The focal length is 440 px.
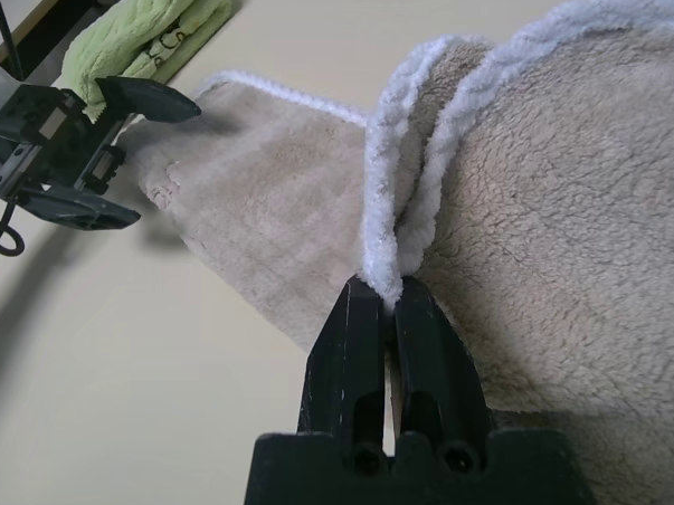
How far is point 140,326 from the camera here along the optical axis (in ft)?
0.88

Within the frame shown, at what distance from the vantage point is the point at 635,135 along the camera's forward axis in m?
0.12

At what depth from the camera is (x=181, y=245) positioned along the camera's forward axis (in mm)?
288

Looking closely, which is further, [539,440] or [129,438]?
[129,438]

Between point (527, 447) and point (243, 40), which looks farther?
point (243, 40)

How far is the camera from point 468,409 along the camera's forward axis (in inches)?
3.01

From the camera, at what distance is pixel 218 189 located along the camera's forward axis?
0.28 meters

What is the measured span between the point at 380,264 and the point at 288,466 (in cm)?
5.9

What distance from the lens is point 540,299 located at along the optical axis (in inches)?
4.67

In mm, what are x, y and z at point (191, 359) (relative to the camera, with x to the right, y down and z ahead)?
(-78, 57, 236)

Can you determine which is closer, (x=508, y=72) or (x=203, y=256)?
(x=508, y=72)

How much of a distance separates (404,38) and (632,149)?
0.21 meters

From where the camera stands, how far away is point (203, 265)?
26.9cm

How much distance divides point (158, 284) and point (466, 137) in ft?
0.73

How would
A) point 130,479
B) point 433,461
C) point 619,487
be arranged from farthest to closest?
point 130,479
point 619,487
point 433,461

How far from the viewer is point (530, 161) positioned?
0.402 feet

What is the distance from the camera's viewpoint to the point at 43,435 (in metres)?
0.26

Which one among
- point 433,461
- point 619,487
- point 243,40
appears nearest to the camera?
point 433,461

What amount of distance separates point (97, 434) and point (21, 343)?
0.435ft

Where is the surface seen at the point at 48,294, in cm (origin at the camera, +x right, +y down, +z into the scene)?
(-22.4, 3.2, 33.6)

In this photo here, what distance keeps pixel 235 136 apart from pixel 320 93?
0.07 metres

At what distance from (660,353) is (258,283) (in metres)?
0.18

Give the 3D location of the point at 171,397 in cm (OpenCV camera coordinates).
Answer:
(-8.7, 7.6, 22.9)
